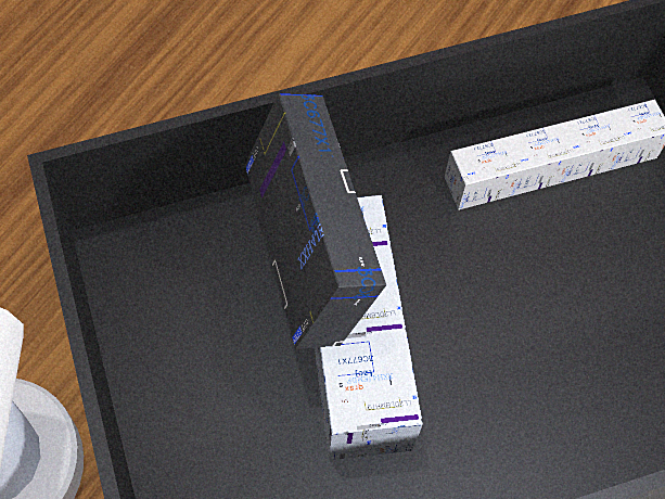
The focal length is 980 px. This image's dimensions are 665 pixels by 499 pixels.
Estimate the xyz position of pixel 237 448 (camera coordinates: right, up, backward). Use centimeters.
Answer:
(-7.9, -16.4, -80.8)

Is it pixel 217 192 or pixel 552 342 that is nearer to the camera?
pixel 552 342

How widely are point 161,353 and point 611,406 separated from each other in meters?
0.384

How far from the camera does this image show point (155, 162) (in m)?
0.845

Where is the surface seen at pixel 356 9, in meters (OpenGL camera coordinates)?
(0.025, 0.251, -1.032)

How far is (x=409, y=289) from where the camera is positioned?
88.0 centimetres

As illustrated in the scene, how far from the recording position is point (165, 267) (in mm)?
881

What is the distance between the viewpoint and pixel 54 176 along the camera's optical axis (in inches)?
32.04

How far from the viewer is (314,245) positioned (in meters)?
0.720

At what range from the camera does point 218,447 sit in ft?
2.649

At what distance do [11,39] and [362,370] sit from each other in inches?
20.71

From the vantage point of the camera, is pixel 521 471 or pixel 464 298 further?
pixel 464 298

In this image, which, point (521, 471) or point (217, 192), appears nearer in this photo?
point (521, 471)

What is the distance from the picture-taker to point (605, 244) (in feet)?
2.976

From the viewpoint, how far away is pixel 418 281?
2.899 ft

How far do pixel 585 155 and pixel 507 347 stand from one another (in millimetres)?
191

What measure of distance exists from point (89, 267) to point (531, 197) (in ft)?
1.351
